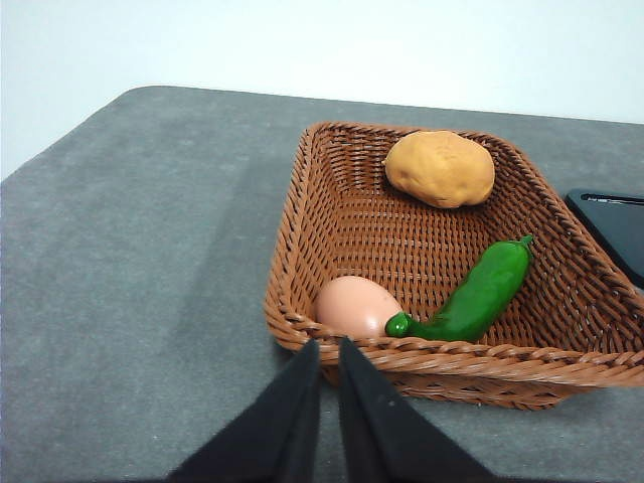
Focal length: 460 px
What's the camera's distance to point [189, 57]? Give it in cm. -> Roughly 68.3 cm.
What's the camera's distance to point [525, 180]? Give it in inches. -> Roughly 14.5 in.
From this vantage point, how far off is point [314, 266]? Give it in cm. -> Roughly 29.2 cm.
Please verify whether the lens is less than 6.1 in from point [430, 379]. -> No.
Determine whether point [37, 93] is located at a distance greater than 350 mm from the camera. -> Yes.
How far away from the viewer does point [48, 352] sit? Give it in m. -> Roughly 0.260 m.
